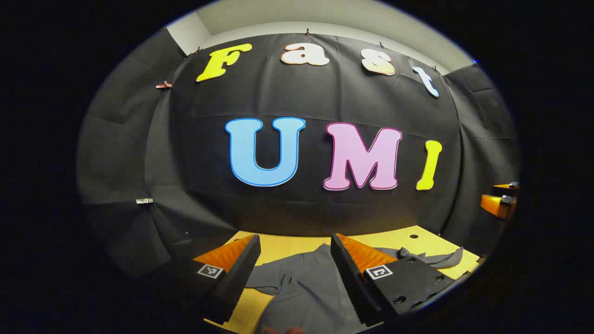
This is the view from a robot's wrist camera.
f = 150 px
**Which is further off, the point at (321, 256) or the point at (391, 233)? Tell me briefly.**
Looks like the point at (391, 233).

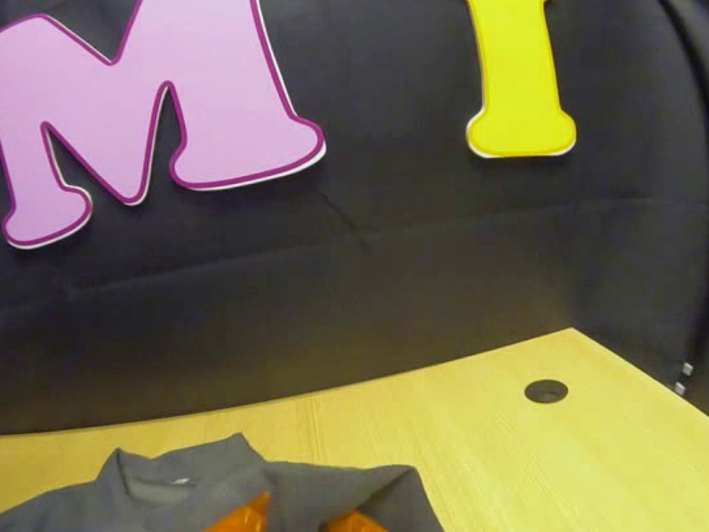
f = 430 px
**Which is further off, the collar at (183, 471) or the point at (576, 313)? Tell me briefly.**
Looks like the point at (576, 313).

